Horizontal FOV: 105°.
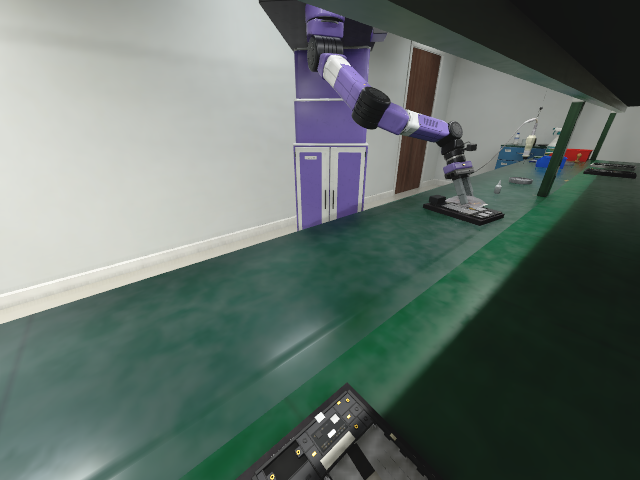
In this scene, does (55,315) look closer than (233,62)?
Yes

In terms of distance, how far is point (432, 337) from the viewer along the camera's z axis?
398 millimetres

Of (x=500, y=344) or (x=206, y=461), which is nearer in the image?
(x=206, y=461)

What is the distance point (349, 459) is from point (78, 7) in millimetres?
2390

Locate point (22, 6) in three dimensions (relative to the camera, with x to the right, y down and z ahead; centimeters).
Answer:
(-155.7, -122.2, 128.8)

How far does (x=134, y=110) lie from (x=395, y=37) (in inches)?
118.22

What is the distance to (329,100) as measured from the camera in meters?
1.514

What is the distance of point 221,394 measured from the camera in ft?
1.037

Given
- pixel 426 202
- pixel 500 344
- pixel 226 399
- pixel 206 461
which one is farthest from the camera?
pixel 426 202

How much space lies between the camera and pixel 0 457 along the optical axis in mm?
257

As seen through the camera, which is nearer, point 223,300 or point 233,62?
point 223,300

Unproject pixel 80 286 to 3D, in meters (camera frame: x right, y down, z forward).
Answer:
(-1.760, 0.342, 1.808)

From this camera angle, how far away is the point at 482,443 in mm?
266

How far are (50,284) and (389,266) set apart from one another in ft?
7.619

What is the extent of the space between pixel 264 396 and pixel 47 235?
2.179 metres

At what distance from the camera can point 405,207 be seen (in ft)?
3.341

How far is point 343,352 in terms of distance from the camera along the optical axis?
37.3 cm

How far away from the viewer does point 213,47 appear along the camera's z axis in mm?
1869

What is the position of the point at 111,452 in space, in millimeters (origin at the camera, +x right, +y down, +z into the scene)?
(-221, 225, 261)

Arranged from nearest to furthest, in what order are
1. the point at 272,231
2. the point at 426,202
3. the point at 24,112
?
1. the point at 426,202
2. the point at 24,112
3. the point at 272,231

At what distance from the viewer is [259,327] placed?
0.420 m

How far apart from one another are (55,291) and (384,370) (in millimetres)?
2395

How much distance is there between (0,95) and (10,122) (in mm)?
132
